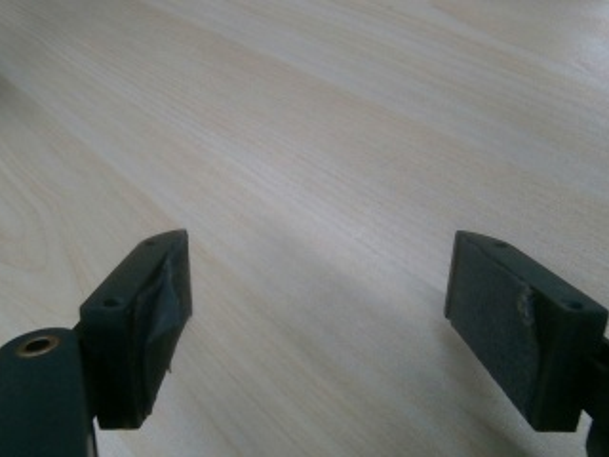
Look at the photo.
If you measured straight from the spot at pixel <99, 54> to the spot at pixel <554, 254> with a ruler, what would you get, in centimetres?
About 22.3 cm, straight-line.
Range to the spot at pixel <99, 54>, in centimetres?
Roughly 21.1 cm.
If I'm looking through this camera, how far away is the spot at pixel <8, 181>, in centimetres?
18.6 cm or so.
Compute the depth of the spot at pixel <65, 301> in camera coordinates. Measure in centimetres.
About 15.1 cm from the camera.
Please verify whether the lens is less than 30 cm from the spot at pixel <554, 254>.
Yes
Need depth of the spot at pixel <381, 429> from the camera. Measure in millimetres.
112 mm from the camera.
